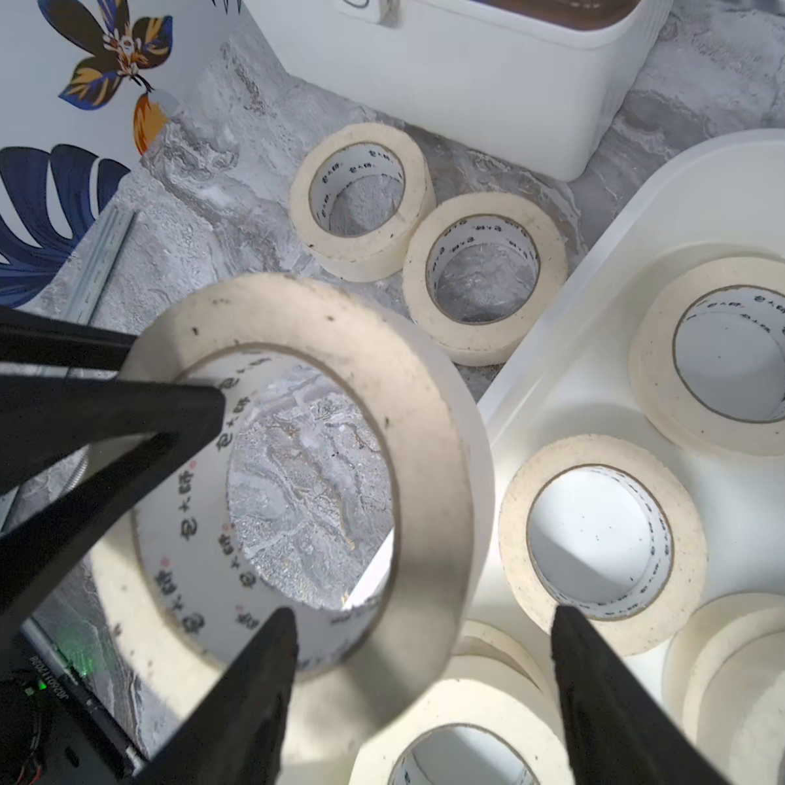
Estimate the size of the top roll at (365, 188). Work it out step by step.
True size ≈ 12.4 cm
Edges: (323, 266), (398, 130)
Size in the image = sqrt((398 - 323)^2 + (266 - 130)^2) = 155 px
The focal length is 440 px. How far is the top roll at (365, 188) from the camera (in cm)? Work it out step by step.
Distance = focal length * true size / size in the image = 440 * 12.4 / 155 = 35.2 cm
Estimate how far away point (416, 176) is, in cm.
34.9
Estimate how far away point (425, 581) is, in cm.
9.6
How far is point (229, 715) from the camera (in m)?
0.07
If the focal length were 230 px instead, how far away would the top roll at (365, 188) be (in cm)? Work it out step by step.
Distance = focal length * true size / size in the image = 230 * 12.4 / 155 = 18.4 cm
